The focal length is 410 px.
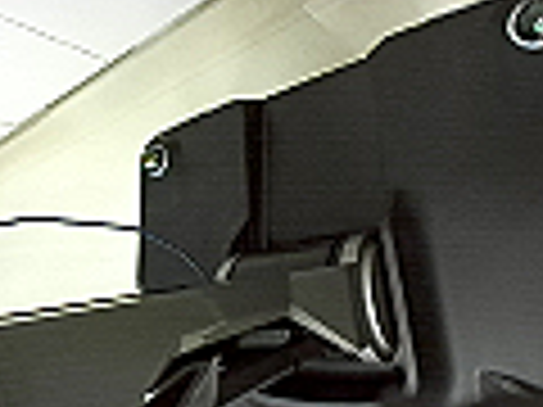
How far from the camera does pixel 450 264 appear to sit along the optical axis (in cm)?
39.0

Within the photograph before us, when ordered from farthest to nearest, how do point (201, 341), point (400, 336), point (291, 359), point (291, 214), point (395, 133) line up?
point (291, 214) > point (395, 133) > point (400, 336) > point (291, 359) > point (201, 341)

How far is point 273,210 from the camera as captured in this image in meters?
0.568

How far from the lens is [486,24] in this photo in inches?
16.20

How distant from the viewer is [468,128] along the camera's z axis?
407 millimetres

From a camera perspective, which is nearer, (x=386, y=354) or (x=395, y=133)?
(x=386, y=354)

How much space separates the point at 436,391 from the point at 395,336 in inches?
2.57

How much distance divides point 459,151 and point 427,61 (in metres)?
0.108

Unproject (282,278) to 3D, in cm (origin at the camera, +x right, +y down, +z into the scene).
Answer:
(0.9, 5.9, 32.0)

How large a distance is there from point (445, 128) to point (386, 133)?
2.37 inches

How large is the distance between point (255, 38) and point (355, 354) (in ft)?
2.471

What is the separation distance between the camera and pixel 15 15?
0.852 m

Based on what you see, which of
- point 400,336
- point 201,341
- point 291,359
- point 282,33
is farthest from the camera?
point 282,33

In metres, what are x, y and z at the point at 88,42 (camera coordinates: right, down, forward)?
(-0.426, -0.376, 0.967)

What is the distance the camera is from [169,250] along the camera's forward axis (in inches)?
24.80

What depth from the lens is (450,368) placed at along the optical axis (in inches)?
14.84

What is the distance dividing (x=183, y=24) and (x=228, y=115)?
55.1 centimetres

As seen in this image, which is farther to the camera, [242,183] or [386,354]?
[242,183]

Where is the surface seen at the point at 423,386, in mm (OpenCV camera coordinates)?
(145, 175, 385)

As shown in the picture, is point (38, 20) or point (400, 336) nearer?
point (400, 336)

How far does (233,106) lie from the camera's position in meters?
0.607

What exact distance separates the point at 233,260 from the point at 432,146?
260 mm

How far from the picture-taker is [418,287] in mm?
399
